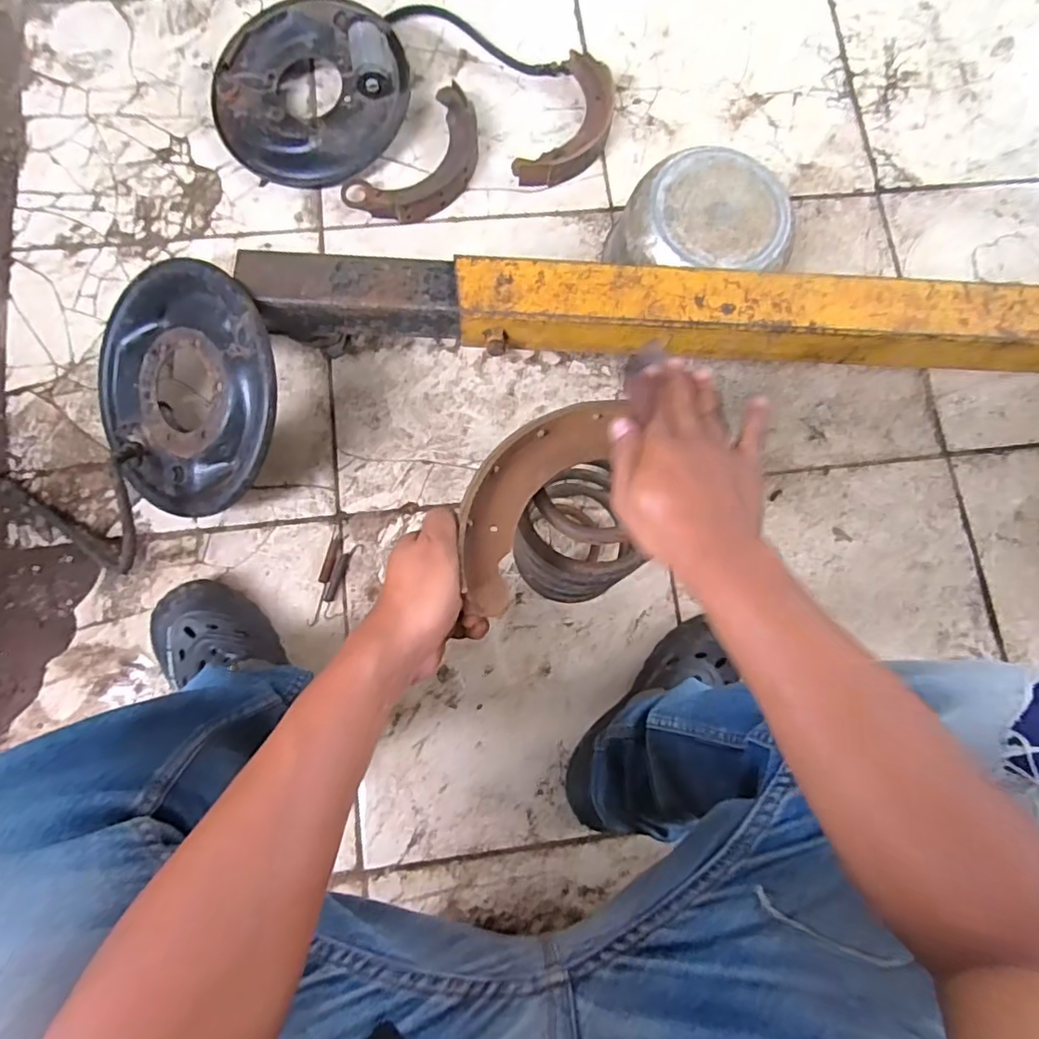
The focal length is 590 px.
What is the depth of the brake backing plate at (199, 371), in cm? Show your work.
Edges: (188, 257), (188, 518)
Physical size across the view ≈ 29.1 cm
Size in the image = 518 - 257 = 261 px
Distance from the camera = focal length * physical size / size in the image = 590 * 29.1 / 261 = 65.8 cm
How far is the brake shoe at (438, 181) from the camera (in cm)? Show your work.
Edges: (463, 92), (348, 207)
Physical size across the view ≈ 22.6 cm
Size in the image = sqrt((463 - 348)^2 + (207 - 92)^2) = 163 px
Distance from the camera = focal length * physical size / size in the image = 590 * 22.6 / 163 = 81.8 cm
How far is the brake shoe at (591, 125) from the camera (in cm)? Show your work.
Edges: (590, 54), (522, 187)
Physical size across the view ≈ 21.2 cm
Size in the image = sqrt((590 - 522)^2 + (187 - 54)^2) = 149 px
Distance from the camera = focal length * physical size / size in the image = 590 * 21.2 / 149 = 83.9 cm
